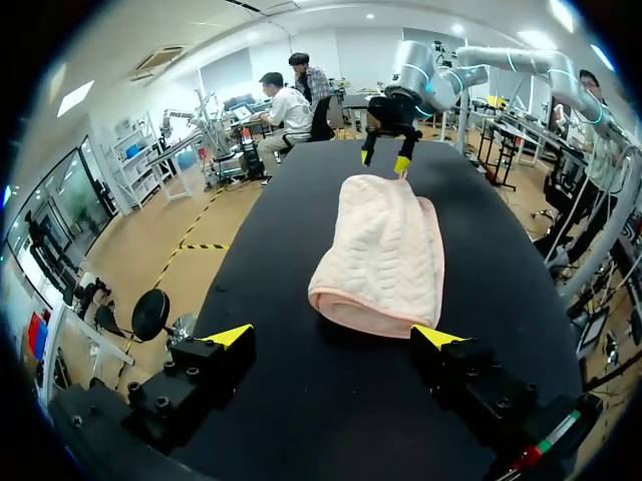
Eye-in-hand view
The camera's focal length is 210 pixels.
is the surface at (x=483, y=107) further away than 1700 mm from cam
Yes
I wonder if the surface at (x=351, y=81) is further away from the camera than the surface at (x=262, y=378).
Yes
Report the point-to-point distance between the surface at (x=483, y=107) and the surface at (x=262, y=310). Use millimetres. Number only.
5318
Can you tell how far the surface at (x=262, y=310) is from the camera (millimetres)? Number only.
315
